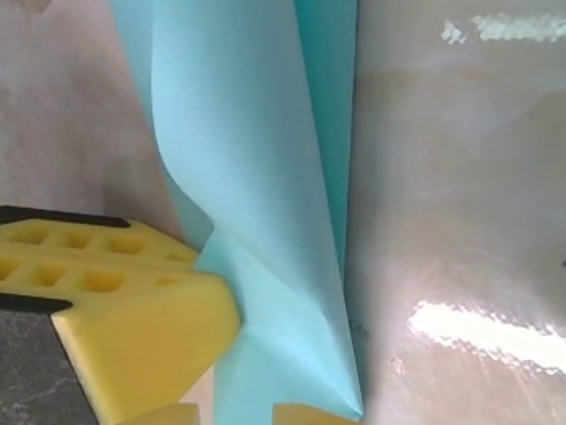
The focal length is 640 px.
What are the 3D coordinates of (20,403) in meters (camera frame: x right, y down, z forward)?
(-0.054, 0.039, 0.127)

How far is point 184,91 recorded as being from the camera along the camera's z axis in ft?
0.308

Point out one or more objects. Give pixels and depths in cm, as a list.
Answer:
- glossy beige marble-patterned table (558, 120): 9.4 cm

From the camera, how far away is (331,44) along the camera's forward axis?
0.379 ft

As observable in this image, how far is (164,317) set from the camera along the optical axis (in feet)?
0.443

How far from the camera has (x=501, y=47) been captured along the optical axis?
0.097m

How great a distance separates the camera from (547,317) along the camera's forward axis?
0.339 ft

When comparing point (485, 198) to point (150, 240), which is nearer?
point (485, 198)

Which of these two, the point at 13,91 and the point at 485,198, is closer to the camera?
the point at 485,198

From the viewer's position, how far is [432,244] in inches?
4.49

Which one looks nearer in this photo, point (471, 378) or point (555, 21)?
point (555, 21)

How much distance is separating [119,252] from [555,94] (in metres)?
0.109

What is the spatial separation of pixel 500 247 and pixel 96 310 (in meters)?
0.077

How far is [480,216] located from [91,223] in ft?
0.344

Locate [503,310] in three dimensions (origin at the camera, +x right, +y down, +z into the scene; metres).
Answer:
(0.036, 0.016, 0.108)

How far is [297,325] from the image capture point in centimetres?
13.5

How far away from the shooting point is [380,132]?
115 millimetres

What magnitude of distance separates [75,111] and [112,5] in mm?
39
